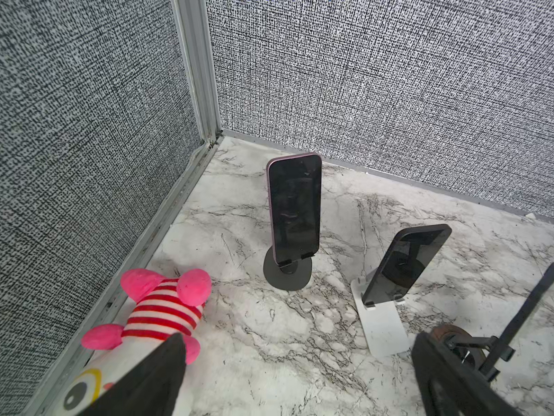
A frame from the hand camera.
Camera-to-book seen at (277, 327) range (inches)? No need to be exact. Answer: I can't tell, because I don't see any book.
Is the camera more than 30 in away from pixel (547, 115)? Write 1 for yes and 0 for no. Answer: 0
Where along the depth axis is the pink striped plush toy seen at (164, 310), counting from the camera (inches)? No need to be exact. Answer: 11 in.
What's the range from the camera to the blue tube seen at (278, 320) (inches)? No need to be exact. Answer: This image doesn't seem to have a blue tube in it.
